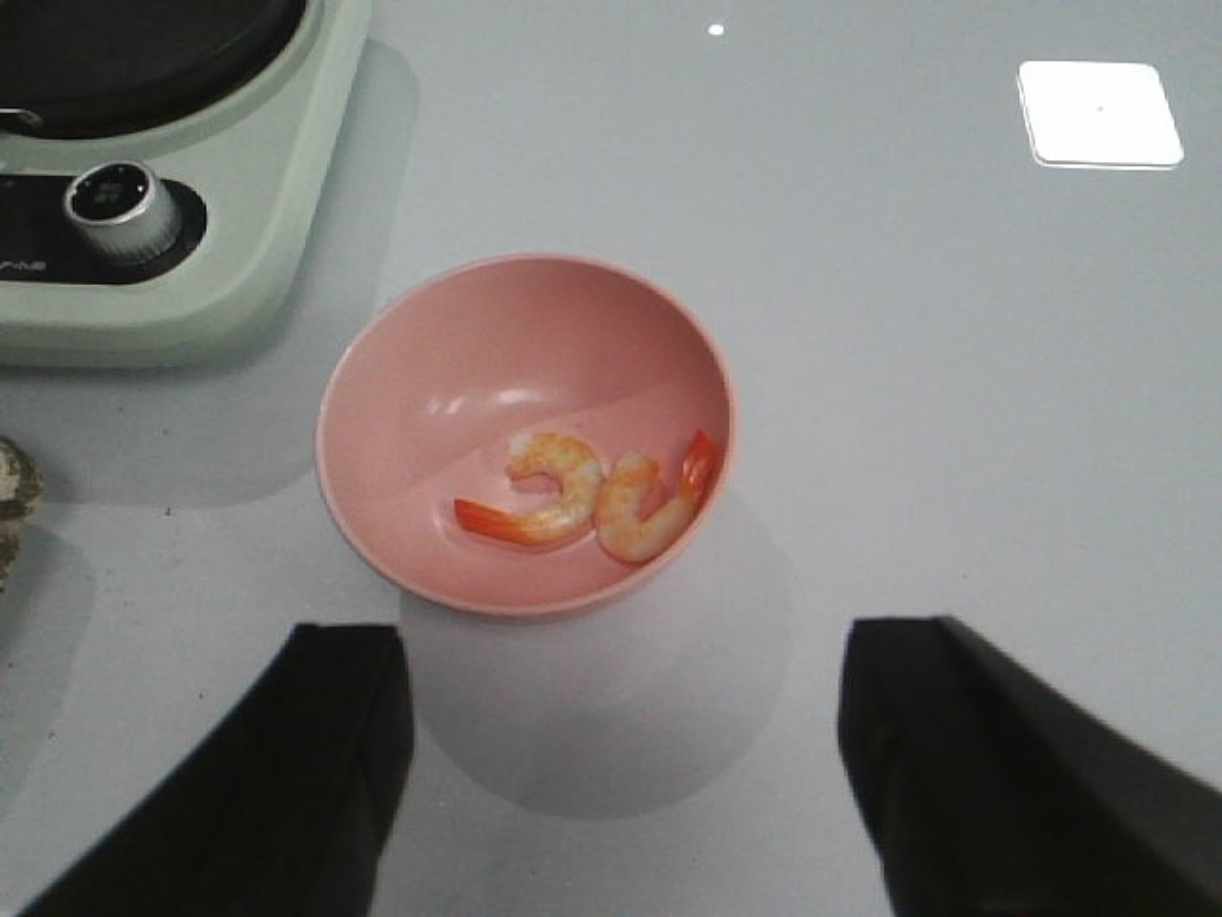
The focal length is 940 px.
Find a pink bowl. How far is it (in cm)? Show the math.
Pixel: (510, 344)
Endpoints: (489, 613), (561, 257)
Size in the image = sqrt((561 - 489)^2 + (613 - 257)^2) = 363 px
True size ≈ 12.6 cm
Distance from the camera = focal length * true size / size in the image = 940 * 12.6 / 363 = 32.6 cm
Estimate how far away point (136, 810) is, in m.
0.080
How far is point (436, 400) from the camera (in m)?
0.344
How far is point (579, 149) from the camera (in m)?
0.444
